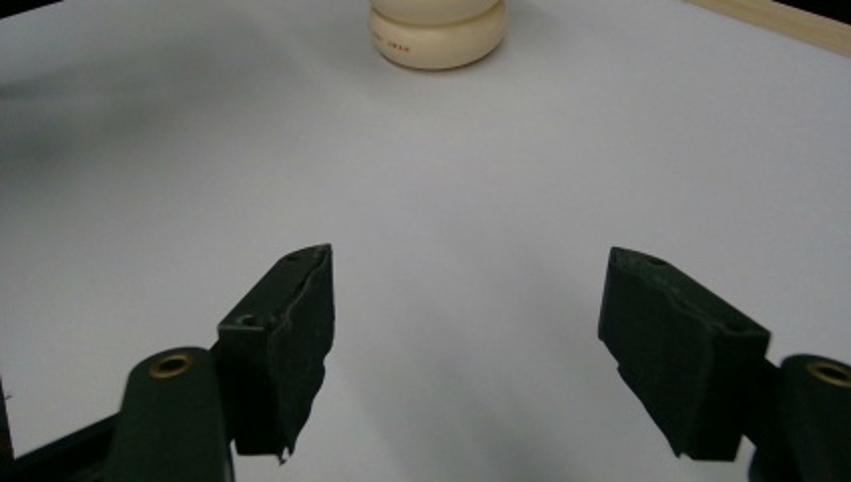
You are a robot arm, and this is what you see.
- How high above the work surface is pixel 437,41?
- About 2.4 cm
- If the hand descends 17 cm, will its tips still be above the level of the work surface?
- No
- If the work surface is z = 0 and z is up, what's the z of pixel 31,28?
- About 0.0 cm
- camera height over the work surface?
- About 18.1 cm
